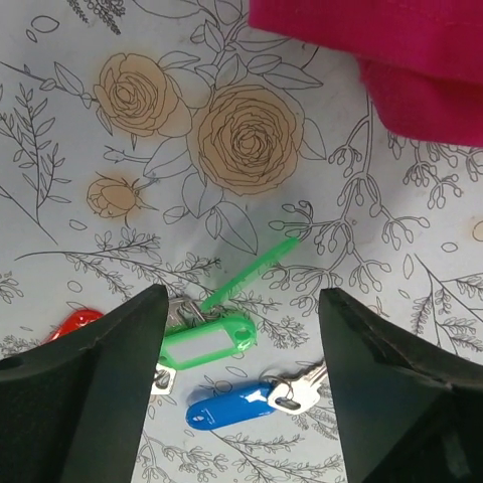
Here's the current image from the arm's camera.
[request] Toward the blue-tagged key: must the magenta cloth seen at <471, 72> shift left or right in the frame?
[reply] left
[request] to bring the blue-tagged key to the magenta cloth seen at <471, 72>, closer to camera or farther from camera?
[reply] closer
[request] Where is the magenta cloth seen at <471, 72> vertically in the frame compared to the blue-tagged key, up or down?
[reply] up
